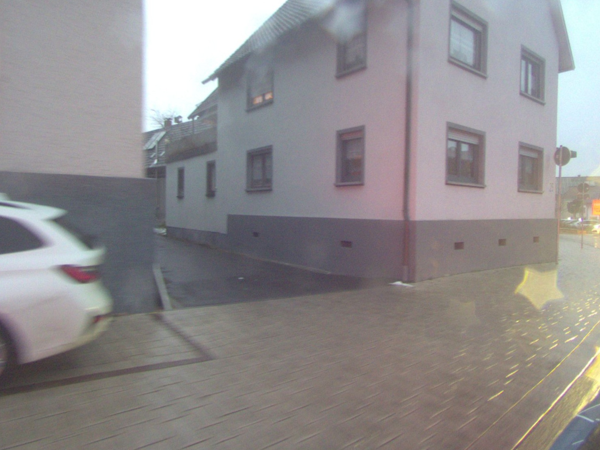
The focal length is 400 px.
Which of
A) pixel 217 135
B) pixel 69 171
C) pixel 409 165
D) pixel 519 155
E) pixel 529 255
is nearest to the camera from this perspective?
pixel 69 171

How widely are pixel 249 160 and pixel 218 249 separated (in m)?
3.40

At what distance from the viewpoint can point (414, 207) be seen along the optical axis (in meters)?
9.02

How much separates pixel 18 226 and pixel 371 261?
7930mm

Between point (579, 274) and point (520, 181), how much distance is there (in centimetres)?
290

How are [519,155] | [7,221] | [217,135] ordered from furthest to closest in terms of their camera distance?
[217,135]
[519,155]
[7,221]

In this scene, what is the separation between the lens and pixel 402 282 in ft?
28.0

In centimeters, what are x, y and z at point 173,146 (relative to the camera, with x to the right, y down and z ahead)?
(-648, -386, 1994)

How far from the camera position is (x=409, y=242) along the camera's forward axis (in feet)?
29.3

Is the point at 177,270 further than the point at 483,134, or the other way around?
the point at 483,134

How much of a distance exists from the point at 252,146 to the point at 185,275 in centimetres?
620

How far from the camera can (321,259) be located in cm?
1117

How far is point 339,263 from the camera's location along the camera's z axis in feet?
35.1

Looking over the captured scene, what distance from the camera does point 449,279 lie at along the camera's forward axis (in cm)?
922

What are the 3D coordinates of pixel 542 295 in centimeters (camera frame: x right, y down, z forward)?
(452, 127, 795)

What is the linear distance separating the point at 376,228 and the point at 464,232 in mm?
2187

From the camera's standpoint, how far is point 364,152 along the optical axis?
32.9 feet

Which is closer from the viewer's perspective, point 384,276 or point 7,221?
point 7,221

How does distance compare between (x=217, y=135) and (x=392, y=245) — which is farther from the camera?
(x=217, y=135)

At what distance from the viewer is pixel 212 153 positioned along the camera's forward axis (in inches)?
648

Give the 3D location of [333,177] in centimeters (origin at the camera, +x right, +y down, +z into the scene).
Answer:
(88, -123, 1092)

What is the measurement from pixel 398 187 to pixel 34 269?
777 cm

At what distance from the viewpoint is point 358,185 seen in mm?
10251
